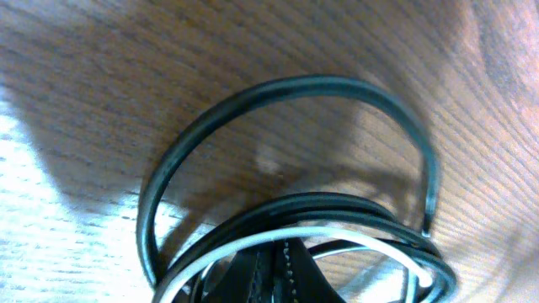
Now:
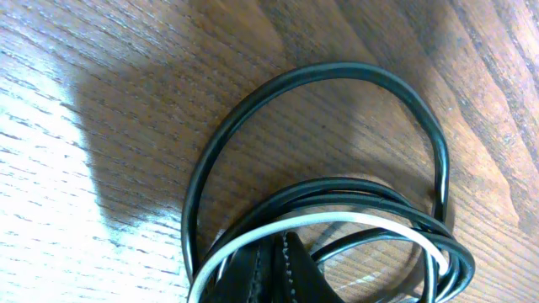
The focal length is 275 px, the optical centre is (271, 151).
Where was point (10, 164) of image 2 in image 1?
out of view
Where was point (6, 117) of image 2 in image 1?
out of view
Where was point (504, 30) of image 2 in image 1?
out of view
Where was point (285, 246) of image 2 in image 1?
on the gripper
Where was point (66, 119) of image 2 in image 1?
out of view
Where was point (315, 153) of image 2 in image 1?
[345, 41]
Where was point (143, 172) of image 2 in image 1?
[110, 55]
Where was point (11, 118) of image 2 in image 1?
out of view
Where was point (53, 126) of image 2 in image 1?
out of view
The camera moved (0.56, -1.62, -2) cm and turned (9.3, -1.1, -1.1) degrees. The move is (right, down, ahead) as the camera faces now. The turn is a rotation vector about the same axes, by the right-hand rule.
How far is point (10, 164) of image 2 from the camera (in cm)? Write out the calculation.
Match in image 1: out of view, so can't triangulate
Depth by eye ≈ 6.6 cm
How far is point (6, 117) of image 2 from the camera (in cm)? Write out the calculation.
Match in image 1: out of view, so can't triangulate
Depth by eye ≈ 6.2 cm
